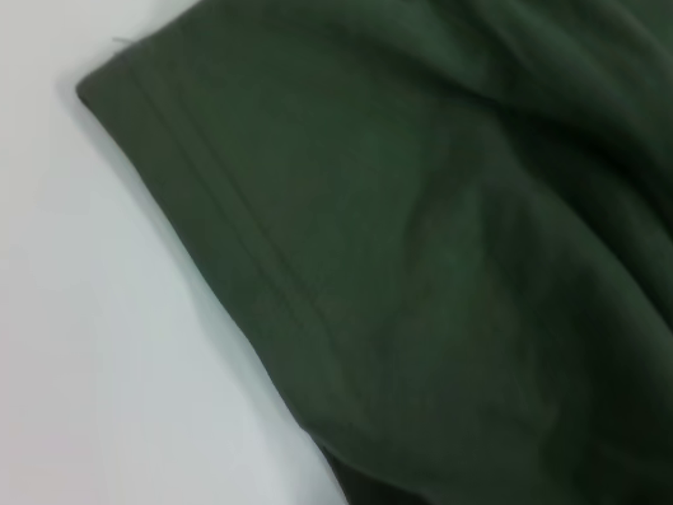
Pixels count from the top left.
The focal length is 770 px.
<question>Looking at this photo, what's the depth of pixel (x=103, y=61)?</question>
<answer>Maybe 193 mm.</answer>
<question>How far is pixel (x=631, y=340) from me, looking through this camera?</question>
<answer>I'd say 199 mm.</answer>
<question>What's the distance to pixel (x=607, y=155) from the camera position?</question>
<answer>It's roughly 204 mm from the lens.</answer>
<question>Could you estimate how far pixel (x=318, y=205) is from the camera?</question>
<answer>Around 198 mm.</answer>
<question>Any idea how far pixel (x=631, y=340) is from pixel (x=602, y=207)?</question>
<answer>roughly 35 mm</answer>
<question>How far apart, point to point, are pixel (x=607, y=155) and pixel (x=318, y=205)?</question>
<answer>They're about 76 mm apart.</answer>
